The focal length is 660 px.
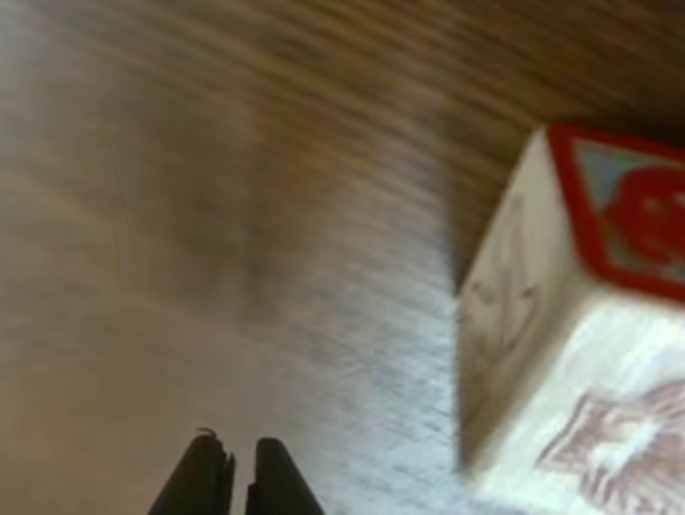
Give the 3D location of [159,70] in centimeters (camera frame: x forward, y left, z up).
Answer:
(8.0, 2.3, 2.4)

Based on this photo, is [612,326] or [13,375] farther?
[13,375]

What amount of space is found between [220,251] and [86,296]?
0.03 m

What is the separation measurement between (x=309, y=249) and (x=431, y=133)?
2.4 centimetres

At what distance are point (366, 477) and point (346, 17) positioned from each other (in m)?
0.08

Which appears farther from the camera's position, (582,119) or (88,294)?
(88,294)

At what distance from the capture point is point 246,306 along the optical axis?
0.337 feet

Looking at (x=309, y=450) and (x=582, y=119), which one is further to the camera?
(x=309, y=450)

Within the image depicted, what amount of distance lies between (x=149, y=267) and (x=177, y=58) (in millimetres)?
35

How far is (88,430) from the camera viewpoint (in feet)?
0.42

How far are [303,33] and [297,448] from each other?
0.252 feet

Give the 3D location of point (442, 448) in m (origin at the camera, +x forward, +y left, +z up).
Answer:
(0.117, -0.016, -0.032)

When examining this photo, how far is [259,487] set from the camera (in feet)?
0.25

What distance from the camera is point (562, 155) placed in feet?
0.25

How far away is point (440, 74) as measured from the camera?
0.08m

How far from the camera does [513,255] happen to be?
7.9cm

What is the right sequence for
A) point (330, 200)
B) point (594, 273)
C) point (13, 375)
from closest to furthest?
1. point (594, 273)
2. point (330, 200)
3. point (13, 375)

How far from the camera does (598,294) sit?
6.1 cm

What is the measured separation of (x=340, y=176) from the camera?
3.42 inches

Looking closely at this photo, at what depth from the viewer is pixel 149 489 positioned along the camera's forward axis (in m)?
0.14

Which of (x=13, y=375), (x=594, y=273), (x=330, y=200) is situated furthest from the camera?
(x=13, y=375)

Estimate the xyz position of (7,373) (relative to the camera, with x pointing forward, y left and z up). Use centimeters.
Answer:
(12.1, 6.5, -2.3)

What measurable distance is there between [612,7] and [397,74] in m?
0.02
